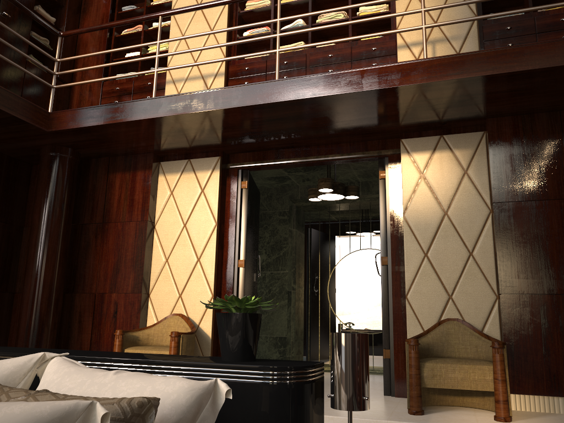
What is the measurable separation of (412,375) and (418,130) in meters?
1.79

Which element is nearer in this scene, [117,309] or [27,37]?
[117,309]

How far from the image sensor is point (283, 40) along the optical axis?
4.55 metres

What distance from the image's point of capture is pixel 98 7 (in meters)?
5.07

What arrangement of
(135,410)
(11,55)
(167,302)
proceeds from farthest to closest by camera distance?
(11,55), (167,302), (135,410)

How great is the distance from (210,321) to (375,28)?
2900 mm

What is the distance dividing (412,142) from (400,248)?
0.79m

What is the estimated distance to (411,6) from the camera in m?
3.89

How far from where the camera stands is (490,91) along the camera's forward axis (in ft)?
9.94

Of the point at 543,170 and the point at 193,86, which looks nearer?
the point at 543,170

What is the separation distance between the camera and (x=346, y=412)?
2812 millimetres

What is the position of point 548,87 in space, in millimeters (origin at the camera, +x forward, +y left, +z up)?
(2966, -1620, 754)

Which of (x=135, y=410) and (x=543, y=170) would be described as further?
(x=543, y=170)

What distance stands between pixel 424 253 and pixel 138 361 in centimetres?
244

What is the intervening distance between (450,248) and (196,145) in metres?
2.17

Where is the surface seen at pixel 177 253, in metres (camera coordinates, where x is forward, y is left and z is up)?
(4.09, 0.87, -0.35)

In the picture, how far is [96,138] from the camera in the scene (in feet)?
13.0

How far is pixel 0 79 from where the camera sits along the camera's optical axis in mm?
4178

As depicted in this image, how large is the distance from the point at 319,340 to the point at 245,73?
2991 mm

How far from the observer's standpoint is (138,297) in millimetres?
4013

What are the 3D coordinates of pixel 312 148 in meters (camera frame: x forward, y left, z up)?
(4.05, -0.25, 0.52)

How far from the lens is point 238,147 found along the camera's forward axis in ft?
13.5

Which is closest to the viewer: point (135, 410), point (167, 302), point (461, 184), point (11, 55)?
point (135, 410)
